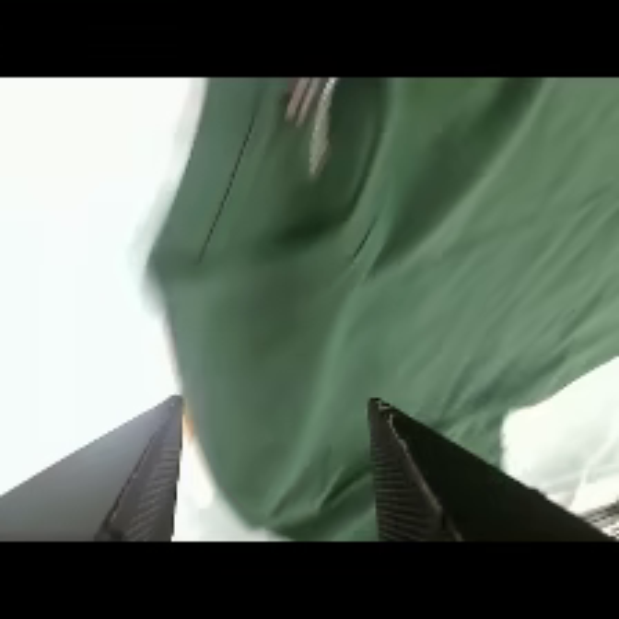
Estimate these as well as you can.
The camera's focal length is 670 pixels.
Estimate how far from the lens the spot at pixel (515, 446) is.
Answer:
0.504 metres
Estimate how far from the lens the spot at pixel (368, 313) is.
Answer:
0.337 metres
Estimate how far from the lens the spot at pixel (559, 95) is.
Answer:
0.343 metres
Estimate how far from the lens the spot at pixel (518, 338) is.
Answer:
0.432 metres
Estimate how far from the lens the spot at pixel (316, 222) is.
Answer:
0.289 metres
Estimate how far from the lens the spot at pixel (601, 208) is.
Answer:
0.422 metres
